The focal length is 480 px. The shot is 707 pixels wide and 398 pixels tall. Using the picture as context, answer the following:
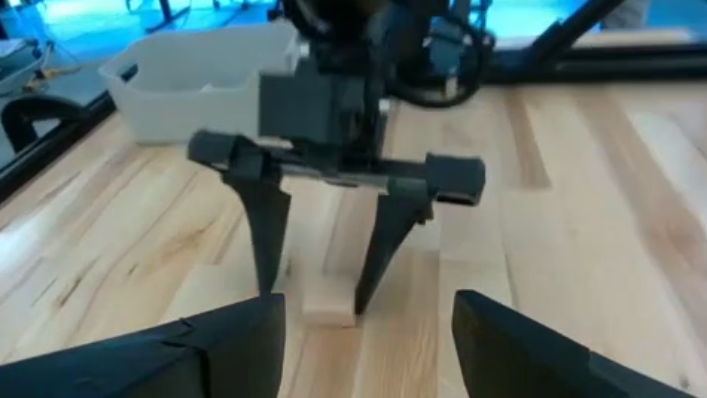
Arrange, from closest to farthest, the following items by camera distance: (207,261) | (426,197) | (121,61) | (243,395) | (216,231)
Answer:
(243,395), (426,197), (207,261), (216,231), (121,61)

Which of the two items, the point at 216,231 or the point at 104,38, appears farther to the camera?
the point at 104,38

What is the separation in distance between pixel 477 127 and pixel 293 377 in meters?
0.330

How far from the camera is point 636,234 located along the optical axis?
1.131 feet

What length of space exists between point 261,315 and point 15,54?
14.056 feet

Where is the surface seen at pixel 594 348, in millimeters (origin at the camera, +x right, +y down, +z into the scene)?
(132, 82, 267)

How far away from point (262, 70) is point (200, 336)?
1.415ft

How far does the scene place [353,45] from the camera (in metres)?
0.274

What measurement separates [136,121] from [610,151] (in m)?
0.464

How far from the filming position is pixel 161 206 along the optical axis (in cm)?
41.1

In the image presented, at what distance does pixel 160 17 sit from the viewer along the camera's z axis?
4039 mm

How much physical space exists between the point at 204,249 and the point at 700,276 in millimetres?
333

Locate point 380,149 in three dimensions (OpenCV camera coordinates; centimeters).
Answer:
(1.5, -2.9, 29.7)

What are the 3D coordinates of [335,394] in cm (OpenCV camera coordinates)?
(-1.0, 10.4, 25.0)

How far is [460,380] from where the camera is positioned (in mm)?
254

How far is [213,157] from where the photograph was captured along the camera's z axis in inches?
11.28

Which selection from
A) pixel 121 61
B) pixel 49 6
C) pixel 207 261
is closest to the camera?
pixel 207 261

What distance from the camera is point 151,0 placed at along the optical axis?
4220mm

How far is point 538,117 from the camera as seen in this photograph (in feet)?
1.656

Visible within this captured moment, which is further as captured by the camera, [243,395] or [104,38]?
[104,38]

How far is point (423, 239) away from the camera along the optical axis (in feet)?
1.165

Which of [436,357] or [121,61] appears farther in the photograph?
[121,61]

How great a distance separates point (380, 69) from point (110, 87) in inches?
13.26
